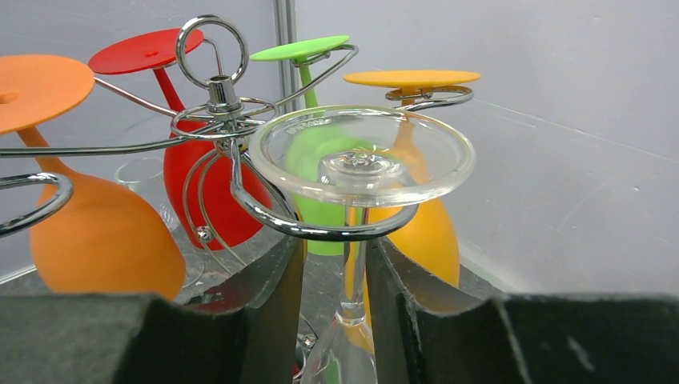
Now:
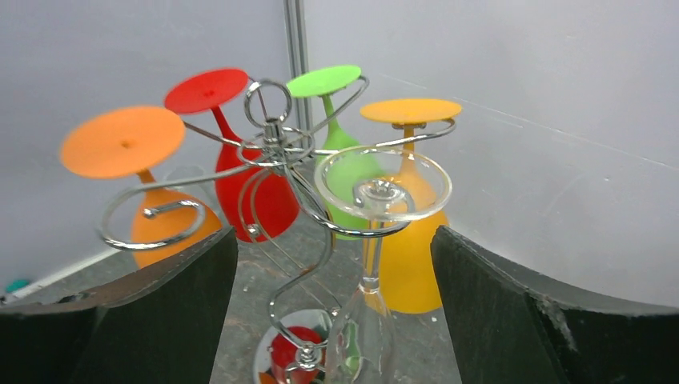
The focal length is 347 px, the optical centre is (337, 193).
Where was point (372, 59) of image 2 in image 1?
[366, 51]
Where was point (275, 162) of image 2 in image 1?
[219, 134]
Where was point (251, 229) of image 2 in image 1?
[201, 232]
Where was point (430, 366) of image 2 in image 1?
out of view
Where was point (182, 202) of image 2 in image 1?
moved
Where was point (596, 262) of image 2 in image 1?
[618, 285]
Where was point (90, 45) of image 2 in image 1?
[41, 15]
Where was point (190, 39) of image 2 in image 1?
[163, 20]
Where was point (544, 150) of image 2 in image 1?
[560, 153]
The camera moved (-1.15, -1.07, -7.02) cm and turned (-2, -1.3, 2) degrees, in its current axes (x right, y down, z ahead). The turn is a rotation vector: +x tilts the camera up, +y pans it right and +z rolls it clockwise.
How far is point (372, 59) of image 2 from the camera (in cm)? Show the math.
Match in image 1: (366, 51)
Lens distortion: small
With the camera's turn undone = (366, 51) rotated by (2, 1.3, -2) degrees = (369, 35)
Parallax in y = 35 − 59 = -24 px
Pixels from centre = 35 − 193 = -158 px
Depth = (focal length × move down − pixels from centre × move ahead) ÷ parallax = (347 × (-1.07) − (-158) × (-7.02)) ÷ (-24) = (-371.29 − 1109.16) ÷ (-24) = -1480.45 ÷ (-24) = 61.7 cm
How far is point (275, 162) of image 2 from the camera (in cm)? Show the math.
Match in image 1: (219, 134)
Lens distortion: small
With the camera's turn undone = (219, 134) rotated by (2, 1.3, -2) degrees = (225, 126)
Parallax in x = 225 − 275 = -50 px
Pixels from centre = 225 − 337 = -112 px
Depth = (focal length × move right − pixels from centre × move ahead) ÷ parallax = (347 × (-1.15) − (-112) × (-7.02)) ÷ (-50) = (-399.05 − 786.24) ÷ (-50) = -1185.29 ÷ (-50) = 23.7 cm
